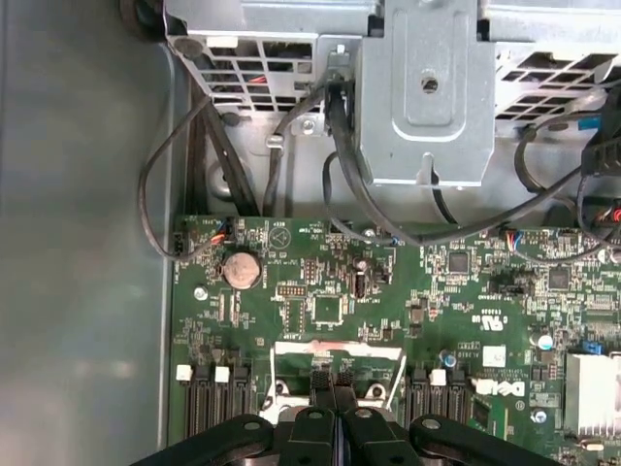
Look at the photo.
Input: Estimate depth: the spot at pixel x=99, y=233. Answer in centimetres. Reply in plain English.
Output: The spot at pixel x=99, y=233 has a depth from the camera of 14.6 centimetres.
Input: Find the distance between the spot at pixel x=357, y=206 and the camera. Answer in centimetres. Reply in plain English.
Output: The camera is separated from the spot at pixel x=357, y=206 by 23.1 centimetres.
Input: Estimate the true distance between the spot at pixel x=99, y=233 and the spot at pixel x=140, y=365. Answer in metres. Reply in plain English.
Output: Taking depth into account, the spot at pixel x=99, y=233 and the spot at pixel x=140, y=365 are 0.076 metres apart.
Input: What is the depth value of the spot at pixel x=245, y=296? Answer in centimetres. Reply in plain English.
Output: The spot at pixel x=245, y=296 appears at a camera distance of 21.9 centimetres.
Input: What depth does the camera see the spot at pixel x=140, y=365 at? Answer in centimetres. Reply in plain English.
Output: Measured from the camera, the spot at pixel x=140, y=365 is 18.7 centimetres away.
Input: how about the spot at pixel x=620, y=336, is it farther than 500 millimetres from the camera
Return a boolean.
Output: false
